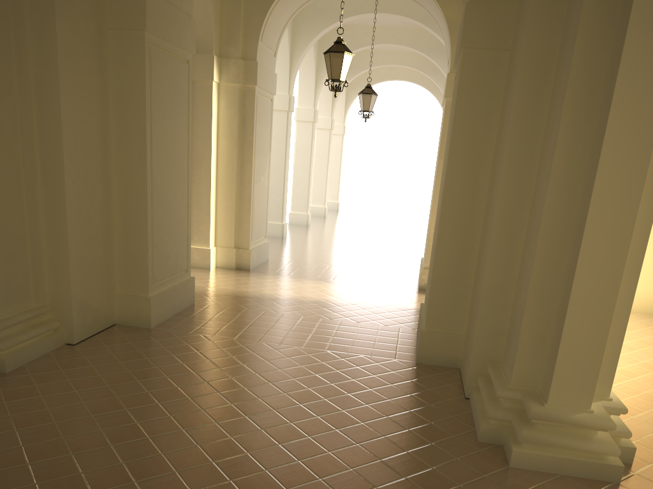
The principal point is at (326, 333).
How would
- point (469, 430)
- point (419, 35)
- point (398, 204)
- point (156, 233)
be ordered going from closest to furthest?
point (469, 430) < point (156, 233) < point (419, 35) < point (398, 204)

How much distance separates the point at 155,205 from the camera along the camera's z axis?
7.20 metres

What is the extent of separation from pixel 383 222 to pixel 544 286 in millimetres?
19541

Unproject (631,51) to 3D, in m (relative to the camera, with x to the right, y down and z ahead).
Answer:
(2.13, -1.98, 3.91)

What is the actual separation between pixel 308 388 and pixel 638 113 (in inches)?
148

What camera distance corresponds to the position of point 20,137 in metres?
5.76

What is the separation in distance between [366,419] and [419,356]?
1867mm

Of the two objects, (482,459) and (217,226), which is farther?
(217,226)

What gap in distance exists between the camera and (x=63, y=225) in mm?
6178

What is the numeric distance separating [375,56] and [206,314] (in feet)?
58.1

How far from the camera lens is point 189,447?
453 cm

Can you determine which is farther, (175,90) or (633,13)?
(175,90)

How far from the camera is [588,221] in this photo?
14.0 feet

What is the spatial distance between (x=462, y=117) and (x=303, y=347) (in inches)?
129

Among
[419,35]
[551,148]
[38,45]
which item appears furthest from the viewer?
[419,35]

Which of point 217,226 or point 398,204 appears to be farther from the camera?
point 398,204

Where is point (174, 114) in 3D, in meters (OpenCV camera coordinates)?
(-2.02, -2.91, 7.42)

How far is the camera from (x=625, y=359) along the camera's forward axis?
7778 millimetres

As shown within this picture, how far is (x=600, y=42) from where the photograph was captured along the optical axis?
13.9 ft

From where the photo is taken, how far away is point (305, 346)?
721 cm

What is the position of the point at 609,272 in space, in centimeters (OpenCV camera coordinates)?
(220, -47, 434)

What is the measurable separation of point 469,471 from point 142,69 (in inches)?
226

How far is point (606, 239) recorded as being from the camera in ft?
14.0
